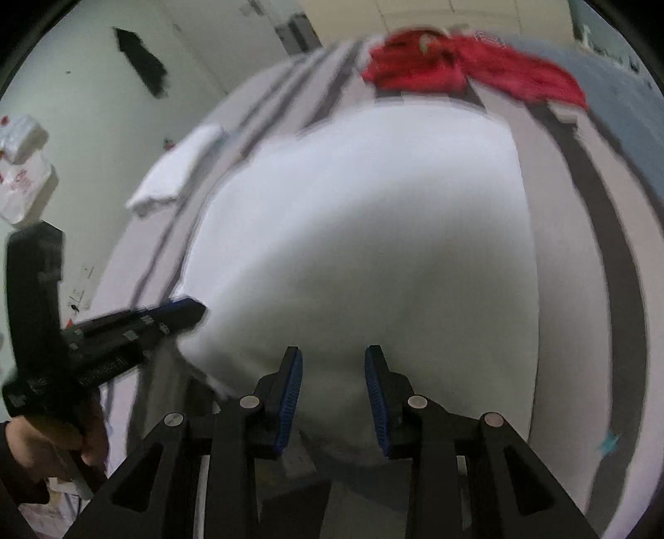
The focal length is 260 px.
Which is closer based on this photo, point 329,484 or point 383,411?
point 383,411

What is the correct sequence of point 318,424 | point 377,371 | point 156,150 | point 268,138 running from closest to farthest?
point 377,371 → point 318,424 → point 268,138 → point 156,150

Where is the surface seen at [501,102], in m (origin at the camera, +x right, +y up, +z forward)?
(0.207, 0.230, 0.206)

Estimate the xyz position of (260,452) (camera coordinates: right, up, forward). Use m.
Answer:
(-0.022, -0.049, 0.064)

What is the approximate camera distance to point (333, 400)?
12.8 centimetres

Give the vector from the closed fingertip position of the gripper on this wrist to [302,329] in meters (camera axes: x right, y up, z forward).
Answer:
(-0.020, 0.013, 0.017)

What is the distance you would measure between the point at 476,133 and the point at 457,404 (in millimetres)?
202

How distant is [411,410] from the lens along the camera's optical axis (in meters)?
0.072

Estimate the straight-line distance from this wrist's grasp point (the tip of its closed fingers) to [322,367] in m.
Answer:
0.013

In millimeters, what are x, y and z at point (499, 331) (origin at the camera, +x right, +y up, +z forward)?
(85, -23, 113)

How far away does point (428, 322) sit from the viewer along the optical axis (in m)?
0.128

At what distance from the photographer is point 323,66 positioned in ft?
1.571

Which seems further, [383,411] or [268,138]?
[268,138]

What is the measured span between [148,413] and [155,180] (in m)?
0.436

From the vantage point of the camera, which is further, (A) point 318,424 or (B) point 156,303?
(B) point 156,303

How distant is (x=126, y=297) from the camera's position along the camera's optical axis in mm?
316

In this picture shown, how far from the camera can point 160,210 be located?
1.303 feet

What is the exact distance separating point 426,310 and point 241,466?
113 mm

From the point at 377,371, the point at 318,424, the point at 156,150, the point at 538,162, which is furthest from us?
the point at 156,150

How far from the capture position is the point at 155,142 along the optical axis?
4.623 ft

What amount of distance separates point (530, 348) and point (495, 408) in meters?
0.037

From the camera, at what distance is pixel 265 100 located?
474 mm

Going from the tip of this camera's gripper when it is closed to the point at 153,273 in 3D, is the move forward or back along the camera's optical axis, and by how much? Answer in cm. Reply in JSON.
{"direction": "forward", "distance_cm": 16.7}

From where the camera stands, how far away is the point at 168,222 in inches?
13.70

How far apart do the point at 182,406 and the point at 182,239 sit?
216 millimetres

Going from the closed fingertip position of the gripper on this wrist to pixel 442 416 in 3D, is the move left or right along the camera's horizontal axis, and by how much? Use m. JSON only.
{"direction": "right", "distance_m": 0.032}
